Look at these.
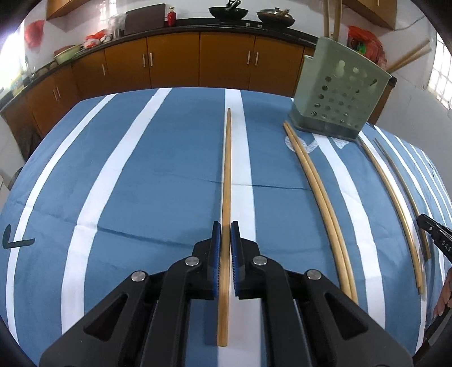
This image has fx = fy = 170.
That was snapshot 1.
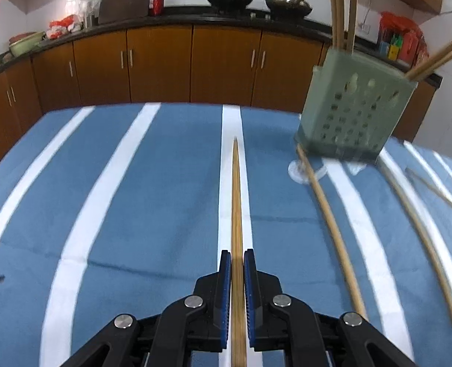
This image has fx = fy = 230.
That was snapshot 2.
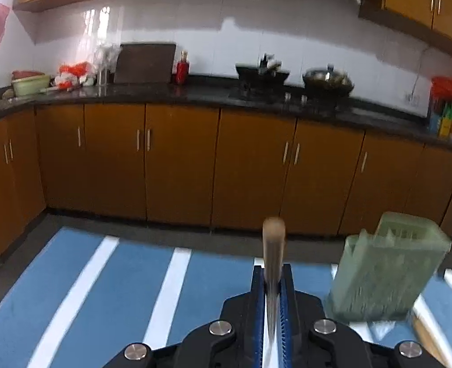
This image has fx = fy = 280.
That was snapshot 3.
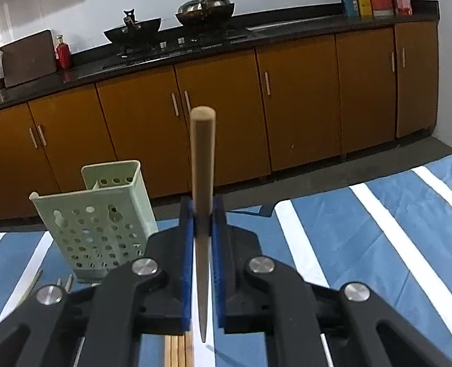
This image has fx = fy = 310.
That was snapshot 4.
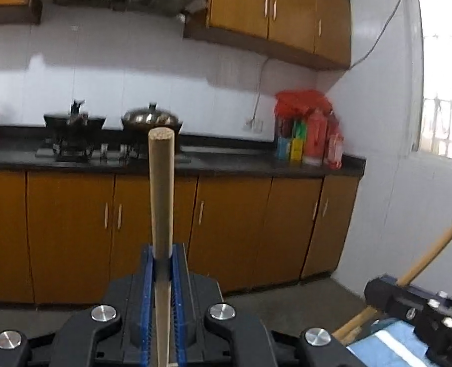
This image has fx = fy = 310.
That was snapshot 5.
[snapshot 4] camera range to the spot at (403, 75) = 147 cm
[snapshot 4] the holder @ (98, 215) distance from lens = 32 cm
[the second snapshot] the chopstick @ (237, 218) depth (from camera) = 15 cm
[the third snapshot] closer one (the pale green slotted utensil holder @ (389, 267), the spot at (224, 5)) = The pale green slotted utensil holder @ (389, 267)
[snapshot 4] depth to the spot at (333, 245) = 39 cm
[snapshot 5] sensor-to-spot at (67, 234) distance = 120 cm
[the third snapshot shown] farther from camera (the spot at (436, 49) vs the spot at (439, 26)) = The spot at (436, 49)
